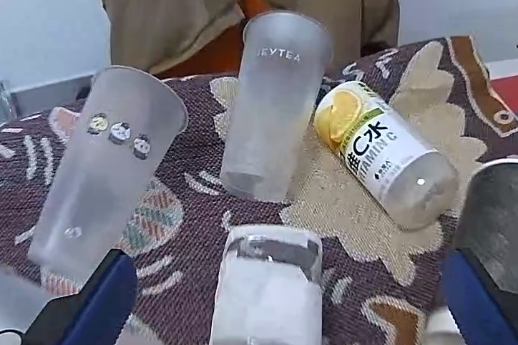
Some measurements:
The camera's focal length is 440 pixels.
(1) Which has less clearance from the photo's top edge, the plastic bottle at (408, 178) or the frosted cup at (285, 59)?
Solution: the frosted cup
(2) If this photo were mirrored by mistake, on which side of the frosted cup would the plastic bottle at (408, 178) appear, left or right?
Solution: left
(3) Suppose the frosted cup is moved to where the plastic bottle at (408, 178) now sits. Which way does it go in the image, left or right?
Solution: right
